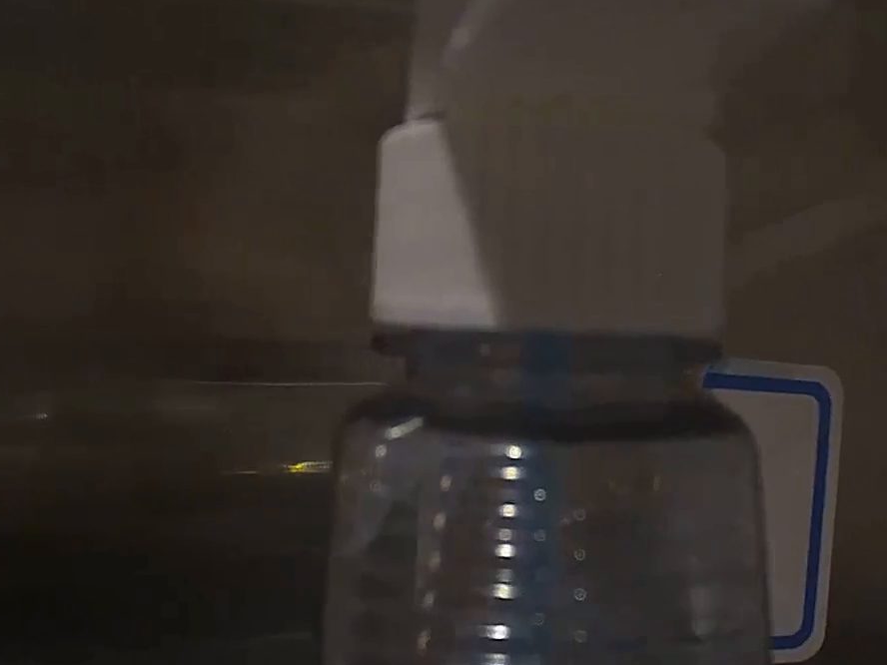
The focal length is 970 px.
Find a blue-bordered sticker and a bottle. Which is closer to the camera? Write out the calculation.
Blue-bordered sticker: pixel (786, 401), depth ≈ 18.8 cm
Bottle: pixel (573, 147), depth ≈ 7.3 cm
Depths: 7.3 < 18.8
Closer: bottle
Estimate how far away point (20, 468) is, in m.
0.135
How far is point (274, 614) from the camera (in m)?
0.151
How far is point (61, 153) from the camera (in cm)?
13.5
